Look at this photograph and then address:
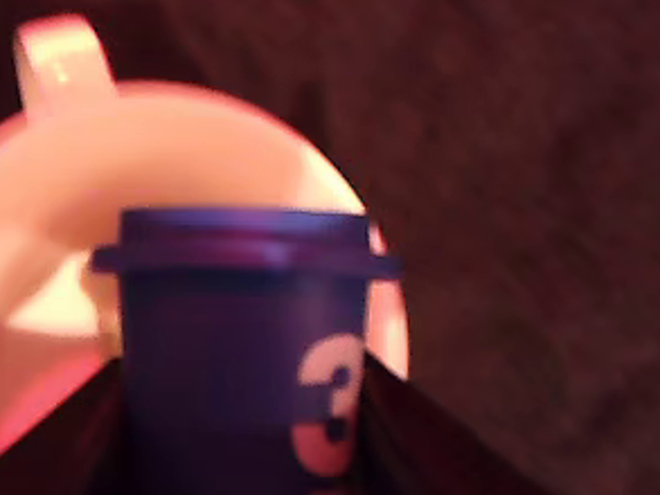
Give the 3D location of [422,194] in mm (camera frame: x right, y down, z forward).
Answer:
(23, -14, 264)

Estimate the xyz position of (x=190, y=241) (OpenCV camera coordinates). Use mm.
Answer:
(-14, 0, 101)

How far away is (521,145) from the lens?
10.81 inches

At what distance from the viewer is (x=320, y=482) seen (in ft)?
0.36

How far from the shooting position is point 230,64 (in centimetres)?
26.1

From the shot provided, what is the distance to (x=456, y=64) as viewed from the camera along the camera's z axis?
27.7cm

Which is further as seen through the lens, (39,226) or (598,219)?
(598,219)

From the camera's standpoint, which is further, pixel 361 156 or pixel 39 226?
pixel 361 156

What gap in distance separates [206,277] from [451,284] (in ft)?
0.53

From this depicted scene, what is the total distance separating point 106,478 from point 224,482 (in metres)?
0.01

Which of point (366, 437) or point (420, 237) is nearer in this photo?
point (366, 437)

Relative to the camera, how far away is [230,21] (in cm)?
26.3

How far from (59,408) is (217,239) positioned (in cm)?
2.9

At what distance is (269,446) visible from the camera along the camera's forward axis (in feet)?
0.34

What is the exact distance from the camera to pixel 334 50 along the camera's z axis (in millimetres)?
269

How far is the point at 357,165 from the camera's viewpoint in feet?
0.86

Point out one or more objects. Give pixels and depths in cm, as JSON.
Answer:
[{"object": "blue capsule", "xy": [239, 424], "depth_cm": 10.4}]
